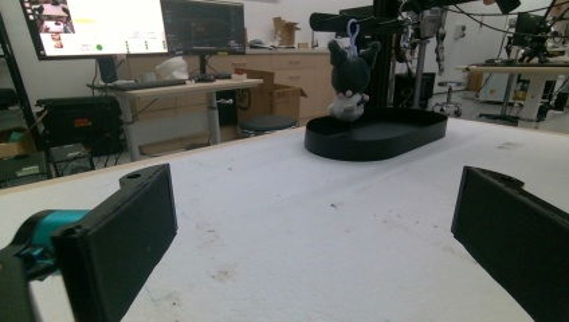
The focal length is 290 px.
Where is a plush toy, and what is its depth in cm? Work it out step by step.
Pixel: (352, 63)
Opposite edges: (351, 121), (354, 53)
Size in pixels = √((354 - 351)² + (121 - 53)²) = 68 px
Real size ≈ 11.5 cm
Distance = focal length · real size / size in pixels = 290 · 11.5 / 68 = 49.0 cm
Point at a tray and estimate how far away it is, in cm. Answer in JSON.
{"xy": [415, 132], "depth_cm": 43.1}
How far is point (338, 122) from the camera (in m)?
0.543
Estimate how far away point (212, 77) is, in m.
1.816
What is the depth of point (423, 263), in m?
0.201
